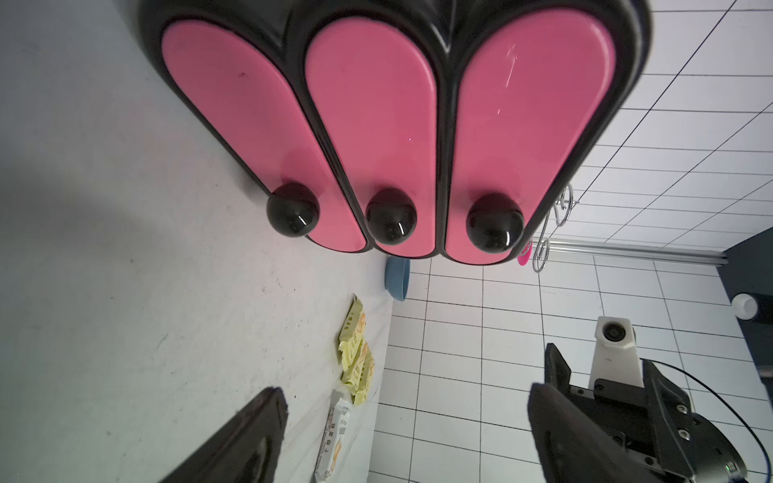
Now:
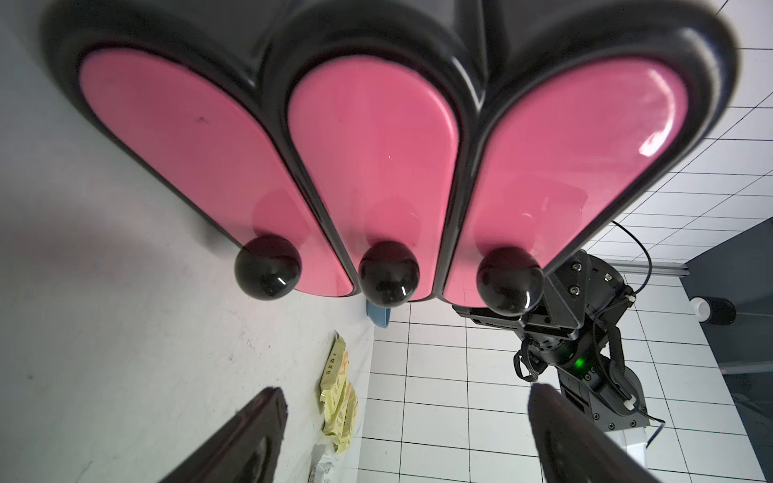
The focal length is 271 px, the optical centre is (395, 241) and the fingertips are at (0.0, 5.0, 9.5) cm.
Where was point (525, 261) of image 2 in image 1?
[508, 205]
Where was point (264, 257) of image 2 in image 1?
[289, 200]
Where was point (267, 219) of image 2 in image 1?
[293, 169]
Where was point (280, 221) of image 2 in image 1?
[303, 171]
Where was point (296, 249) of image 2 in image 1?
[316, 197]
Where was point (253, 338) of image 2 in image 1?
[281, 278]
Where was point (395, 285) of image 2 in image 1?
[395, 225]
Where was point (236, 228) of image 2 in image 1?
[267, 177]
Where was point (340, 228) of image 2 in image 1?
[352, 177]
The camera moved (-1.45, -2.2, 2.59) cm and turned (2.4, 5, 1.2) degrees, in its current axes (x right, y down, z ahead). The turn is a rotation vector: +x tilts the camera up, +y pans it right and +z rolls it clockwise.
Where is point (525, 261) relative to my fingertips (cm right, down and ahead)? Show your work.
Same point in image 1: (508, 205)
Lens distortion: small
Without the rotation = (508, 205) rotated by (-2.4, -5, -1.2) degrees = (480, 215)
Disparity in y = 215 − 261 = -46 px
Pixels from centre = 215 − 241 = -26 px
Depth = (focal length × move down − pixels from centre × move ahead) ÷ disparity = (271 × (-2.2) − (-26) × 2.59) ÷ (-46) = (-596.2 − (-67.34)) ÷ (-46) = -528.86 ÷ (-46) = 11.5 cm
Right of the camera = (x − centre x) × depth ÷ focal length = (525 − 395) × 11.5 ÷ 271 = 5.5 cm
Down from the camera = (y − centre y) × depth ÷ focal length = (261 − 241) × 11.5 ÷ 271 = 0.8 cm
From the fingertips = (right, down, depth) − fingertips = (5.5, 0.8, 11.5) − (0.0, 5.0, 9.5) = (5.5, -4.2, 2.0) cm
Between the fingers? no
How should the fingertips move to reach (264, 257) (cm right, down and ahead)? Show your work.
Same point in image 1: (289, 200)
Lens distortion: small
Without the rotation = (289, 200) rotated by (-2.4, -5, -1.2) degrees = (261, 213)
Disparity in y = 213 − 257 = -44 px
Pixels from centre = 213 − 241 = -28 px
Depth = (focal length × move down − pixels from centre × move ahead) ÷ disparity = (271 × (-2.2) − (-28) × 2.59) ÷ (-44) = (-596.2 − (-72.52)) ÷ (-44) = -523.68 ÷ (-44) = 11.9 cm
Right of the camera = (x − centre x) × depth ÷ focal length = (264 − 395) × 11.9 ÷ 271 = -5.8 cm
Down from the camera = (y − centre y) × depth ÷ focal length = (257 − 241) × 11.9 ÷ 271 = 0.7 cm
From the fingertips = (right, down, depth) − fingertips = (-5.8, 0.7, 11.9) − (0.0, 5.0, 9.5) = (-5.8, -4.3, 2.4) cm
Between the fingers? no
